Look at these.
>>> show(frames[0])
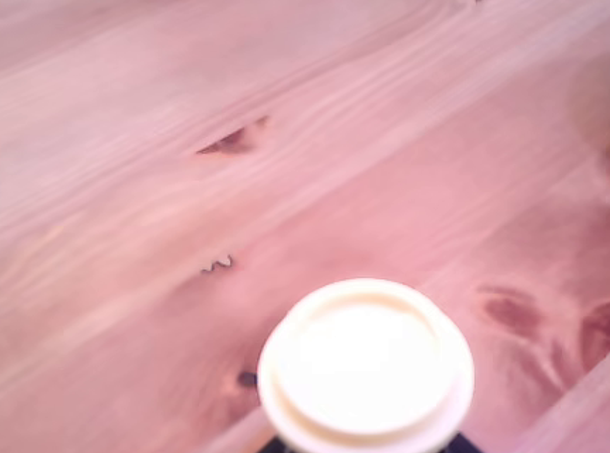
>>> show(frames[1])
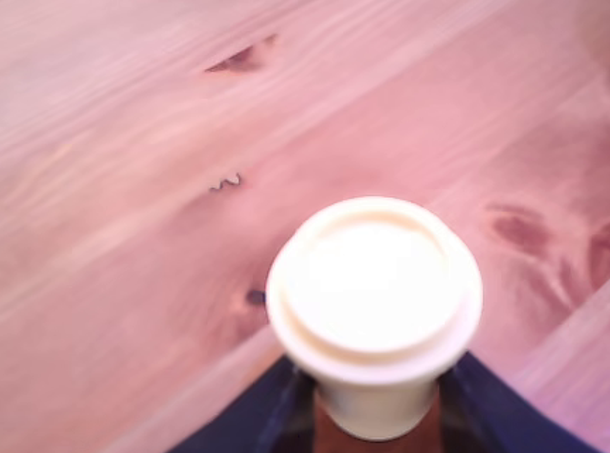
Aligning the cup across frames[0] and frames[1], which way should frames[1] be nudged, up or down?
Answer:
down
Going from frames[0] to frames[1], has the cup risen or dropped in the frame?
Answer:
risen
